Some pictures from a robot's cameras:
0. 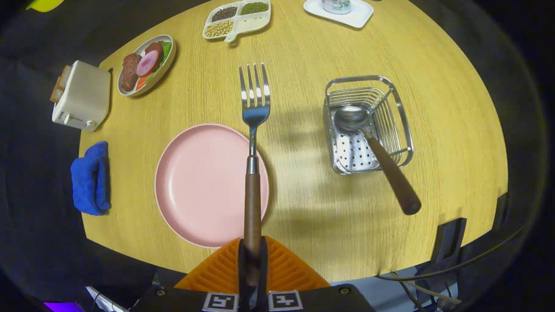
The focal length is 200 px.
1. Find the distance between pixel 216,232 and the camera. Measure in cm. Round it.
28 centimeters.
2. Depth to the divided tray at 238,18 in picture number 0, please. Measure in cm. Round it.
32 centimeters.
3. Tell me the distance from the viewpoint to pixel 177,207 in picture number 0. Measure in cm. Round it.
29 centimeters.
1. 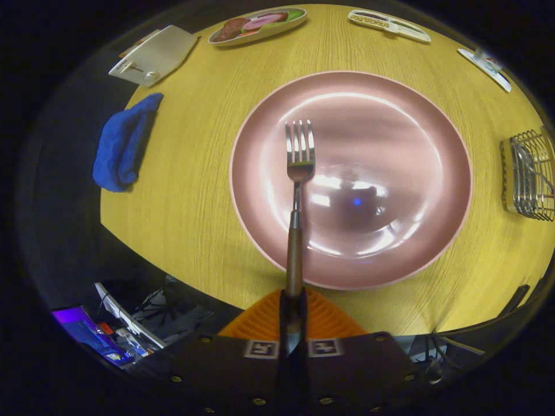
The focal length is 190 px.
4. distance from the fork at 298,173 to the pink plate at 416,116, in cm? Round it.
13 centimeters.
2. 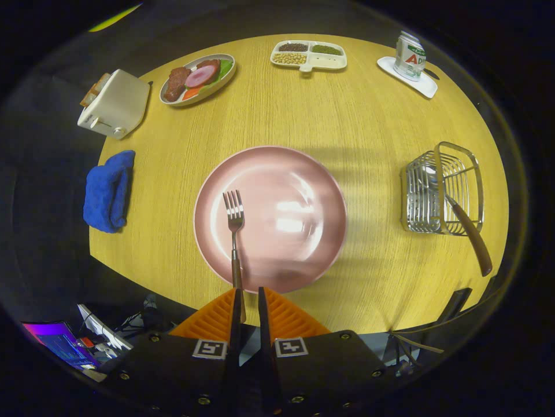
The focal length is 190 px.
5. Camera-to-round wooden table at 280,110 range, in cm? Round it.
27 centimeters.
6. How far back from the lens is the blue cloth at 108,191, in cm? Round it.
25 centimeters.
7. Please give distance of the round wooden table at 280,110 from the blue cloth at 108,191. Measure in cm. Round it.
37 centimeters.
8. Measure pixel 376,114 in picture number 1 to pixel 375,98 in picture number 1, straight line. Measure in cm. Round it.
2 centimeters.
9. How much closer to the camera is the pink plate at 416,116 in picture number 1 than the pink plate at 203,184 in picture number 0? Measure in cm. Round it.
18 centimeters.
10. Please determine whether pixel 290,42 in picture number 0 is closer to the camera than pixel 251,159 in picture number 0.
Nope.
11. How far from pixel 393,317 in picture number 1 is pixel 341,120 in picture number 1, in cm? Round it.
23 centimeters.
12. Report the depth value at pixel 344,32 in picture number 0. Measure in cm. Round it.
28 centimeters.
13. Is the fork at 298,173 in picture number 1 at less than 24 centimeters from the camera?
Yep.
